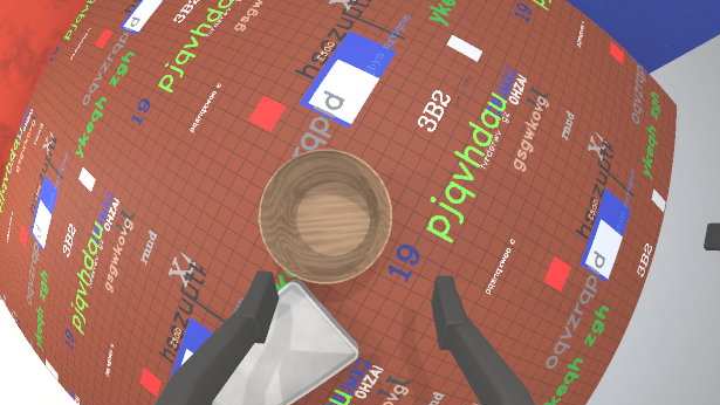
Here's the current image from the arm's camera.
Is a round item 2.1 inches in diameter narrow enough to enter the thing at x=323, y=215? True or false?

true

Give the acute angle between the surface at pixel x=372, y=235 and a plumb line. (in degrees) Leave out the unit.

14

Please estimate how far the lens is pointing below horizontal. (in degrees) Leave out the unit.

85

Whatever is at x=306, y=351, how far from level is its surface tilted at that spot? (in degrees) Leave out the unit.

0

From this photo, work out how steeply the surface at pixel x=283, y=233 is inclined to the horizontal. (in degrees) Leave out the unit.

78

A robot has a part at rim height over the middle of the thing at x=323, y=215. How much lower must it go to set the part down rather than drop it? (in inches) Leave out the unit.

2.3

